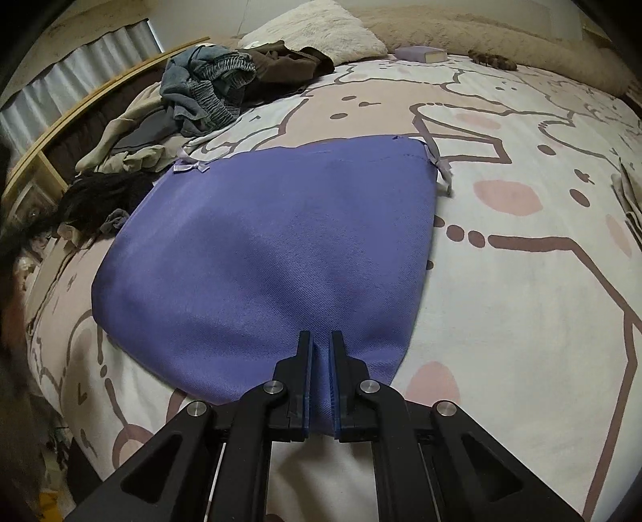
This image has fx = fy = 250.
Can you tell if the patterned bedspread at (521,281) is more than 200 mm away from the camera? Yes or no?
no
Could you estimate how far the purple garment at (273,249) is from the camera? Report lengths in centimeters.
13 cm
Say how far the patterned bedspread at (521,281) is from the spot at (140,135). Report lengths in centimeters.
62 cm
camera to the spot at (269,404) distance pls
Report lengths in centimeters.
7 cm
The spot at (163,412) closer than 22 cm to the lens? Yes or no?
yes
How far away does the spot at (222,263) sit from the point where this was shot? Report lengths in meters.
0.14 m
